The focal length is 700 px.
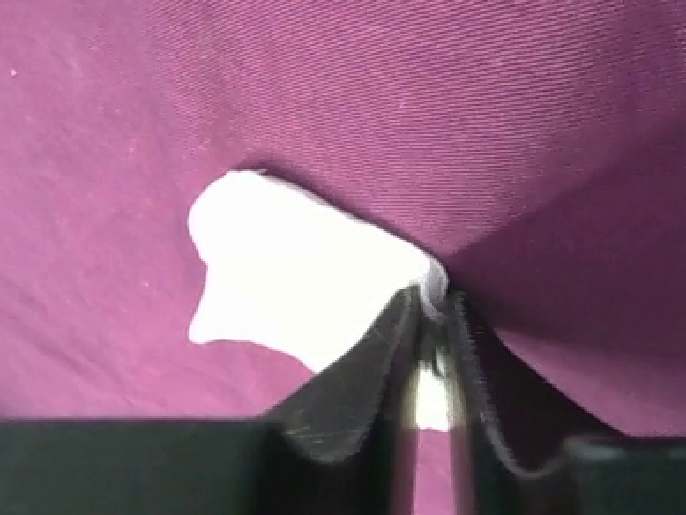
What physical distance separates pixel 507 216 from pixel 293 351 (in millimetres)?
80

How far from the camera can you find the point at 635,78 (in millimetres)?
89

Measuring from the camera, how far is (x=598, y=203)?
10.5 centimetres

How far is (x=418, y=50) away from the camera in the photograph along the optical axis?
0.364ft

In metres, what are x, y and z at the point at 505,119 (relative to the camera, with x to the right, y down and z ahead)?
(0.026, -0.022, 0.107)

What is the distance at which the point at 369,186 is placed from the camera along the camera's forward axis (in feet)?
0.456

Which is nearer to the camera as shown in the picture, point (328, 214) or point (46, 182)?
point (328, 214)

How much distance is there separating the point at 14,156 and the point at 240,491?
236 mm

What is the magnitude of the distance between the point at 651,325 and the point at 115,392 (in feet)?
0.924

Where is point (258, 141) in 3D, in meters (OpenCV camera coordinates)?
(-0.018, -0.025, 0.153)

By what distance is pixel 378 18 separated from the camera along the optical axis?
113 millimetres

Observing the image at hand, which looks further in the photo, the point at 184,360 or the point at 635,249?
the point at 184,360

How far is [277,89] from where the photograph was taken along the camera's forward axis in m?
0.139

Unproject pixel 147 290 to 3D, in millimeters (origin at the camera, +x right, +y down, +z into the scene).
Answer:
(-65, 11, 245)

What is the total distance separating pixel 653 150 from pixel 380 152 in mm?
53

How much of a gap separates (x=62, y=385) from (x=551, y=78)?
0.360 metres

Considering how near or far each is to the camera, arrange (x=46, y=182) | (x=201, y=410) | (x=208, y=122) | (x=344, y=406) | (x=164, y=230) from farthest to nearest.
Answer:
1. (x=201, y=410)
2. (x=46, y=182)
3. (x=164, y=230)
4. (x=208, y=122)
5. (x=344, y=406)

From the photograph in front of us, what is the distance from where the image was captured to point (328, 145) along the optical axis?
5.50 inches

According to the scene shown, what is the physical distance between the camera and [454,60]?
4.23 inches

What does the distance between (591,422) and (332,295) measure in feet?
0.296

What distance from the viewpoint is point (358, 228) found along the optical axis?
0.146m

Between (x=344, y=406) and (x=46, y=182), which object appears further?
(x=46, y=182)

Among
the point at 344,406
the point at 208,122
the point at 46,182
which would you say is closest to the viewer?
the point at 344,406
